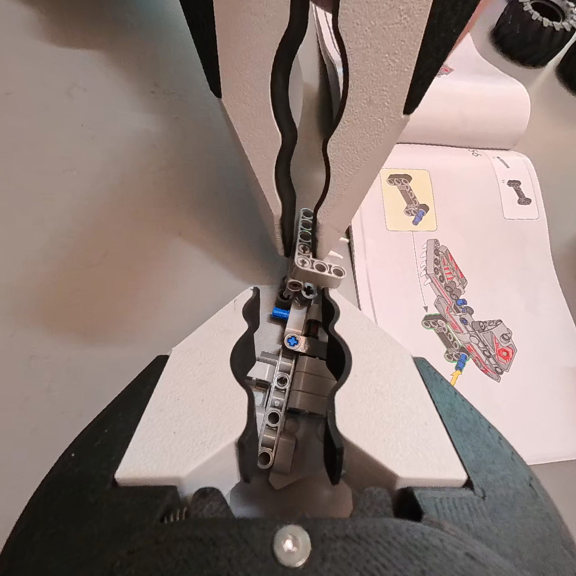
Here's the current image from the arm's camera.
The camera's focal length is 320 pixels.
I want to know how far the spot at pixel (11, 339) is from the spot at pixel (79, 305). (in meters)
approx. 0.030 meters

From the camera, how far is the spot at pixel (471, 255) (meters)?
approx. 0.191 meters

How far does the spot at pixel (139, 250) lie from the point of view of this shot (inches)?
approx. 6.5 inches

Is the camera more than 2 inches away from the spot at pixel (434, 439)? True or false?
true

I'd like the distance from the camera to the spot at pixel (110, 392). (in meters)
approx. 0.137 meters

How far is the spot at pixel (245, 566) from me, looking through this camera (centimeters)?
approx. 4.3 centimeters

